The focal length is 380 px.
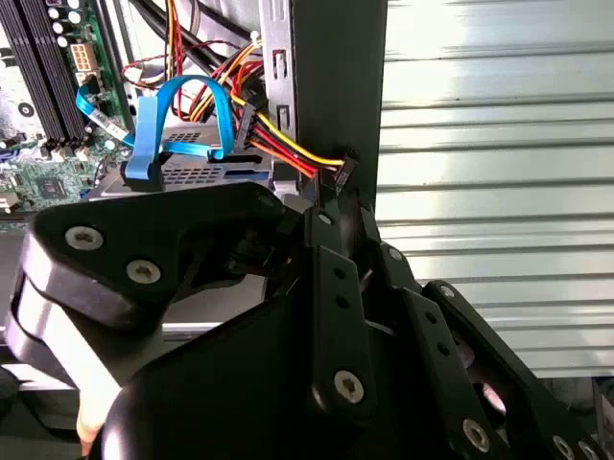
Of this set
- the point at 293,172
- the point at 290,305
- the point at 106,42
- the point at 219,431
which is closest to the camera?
the point at 219,431

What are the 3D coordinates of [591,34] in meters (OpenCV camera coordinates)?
(0.227, -0.155, 0.299)

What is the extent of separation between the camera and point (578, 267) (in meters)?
0.42

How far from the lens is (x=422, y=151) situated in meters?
0.35

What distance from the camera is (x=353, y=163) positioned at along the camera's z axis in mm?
160

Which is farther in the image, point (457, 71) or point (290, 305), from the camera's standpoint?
point (457, 71)

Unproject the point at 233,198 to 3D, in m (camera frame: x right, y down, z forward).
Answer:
(-0.020, -0.008, 0.106)

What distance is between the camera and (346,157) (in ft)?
0.52

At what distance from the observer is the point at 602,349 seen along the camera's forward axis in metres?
0.49

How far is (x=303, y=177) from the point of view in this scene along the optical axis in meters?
0.18

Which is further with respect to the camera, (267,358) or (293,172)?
(293,172)

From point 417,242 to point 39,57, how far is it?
376 millimetres

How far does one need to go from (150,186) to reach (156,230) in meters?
0.07

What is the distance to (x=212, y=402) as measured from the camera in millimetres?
59

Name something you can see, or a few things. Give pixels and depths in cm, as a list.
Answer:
- black power connector (344, 172): 16.0 cm

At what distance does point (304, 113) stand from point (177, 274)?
108mm

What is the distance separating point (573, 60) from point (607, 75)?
0.03m

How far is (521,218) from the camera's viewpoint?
38.9 centimetres
